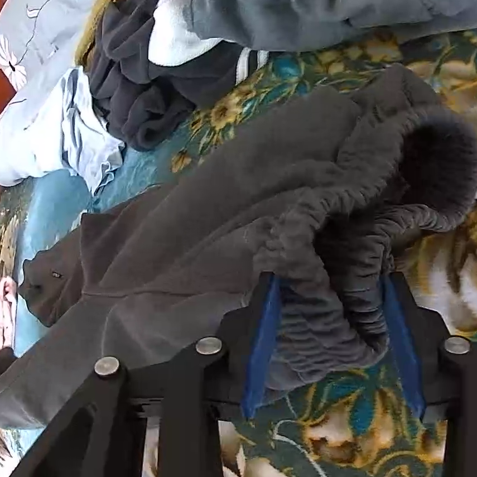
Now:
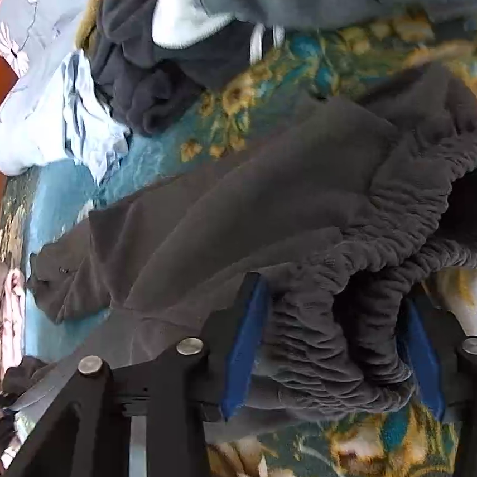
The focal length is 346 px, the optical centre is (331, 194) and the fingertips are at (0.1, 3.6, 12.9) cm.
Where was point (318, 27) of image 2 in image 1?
[298, 50]
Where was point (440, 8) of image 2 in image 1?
[406, 31]
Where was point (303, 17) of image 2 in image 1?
[284, 40]
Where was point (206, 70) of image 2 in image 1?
[196, 87]
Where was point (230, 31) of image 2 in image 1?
[219, 52]
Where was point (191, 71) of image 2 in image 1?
[183, 89]
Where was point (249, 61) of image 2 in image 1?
[235, 81]
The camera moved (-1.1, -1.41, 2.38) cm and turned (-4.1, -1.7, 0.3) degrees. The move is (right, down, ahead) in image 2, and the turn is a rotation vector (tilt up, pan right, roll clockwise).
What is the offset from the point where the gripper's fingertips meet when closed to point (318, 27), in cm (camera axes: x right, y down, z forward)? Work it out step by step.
Same point in image 1: (298, 50)
Lens distortion: too large to triangulate
Depth by eye ≈ 23.6 cm
Right of the camera ≈ -0.9 cm
Down from the camera ≈ -12.5 cm
Offset = (right, down, depth) − fingertips = (-0.9, -12.5, 23.6) − (0.1, 3.6, 12.9) = (-1.0, -16.1, 10.7) cm
Would closing now pinch that exact spot? no
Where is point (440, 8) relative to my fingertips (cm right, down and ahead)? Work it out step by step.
Same point in image 1: (406, 31)
Lens distortion: too large to triangulate
Depth by eye ≈ 19.5 cm
Right of the camera ≈ 7.2 cm
Down from the camera ≈ -12.3 cm
Offset = (right, down, depth) − fingertips = (7.2, -12.3, 19.5) − (0.1, 3.6, 12.9) = (7.1, -15.9, 6.6) cm
Would closing now pinch that exact spot? no
